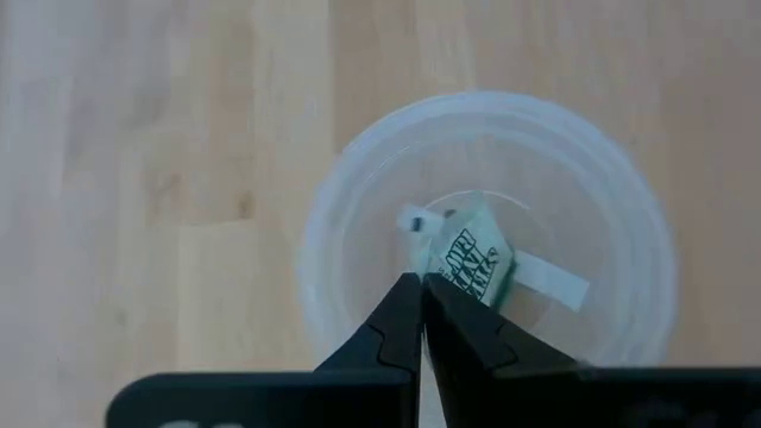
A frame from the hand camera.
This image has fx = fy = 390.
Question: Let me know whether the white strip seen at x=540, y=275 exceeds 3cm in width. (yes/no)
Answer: no

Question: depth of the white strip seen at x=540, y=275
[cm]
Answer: 15.9

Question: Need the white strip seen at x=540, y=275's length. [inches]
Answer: 1.1

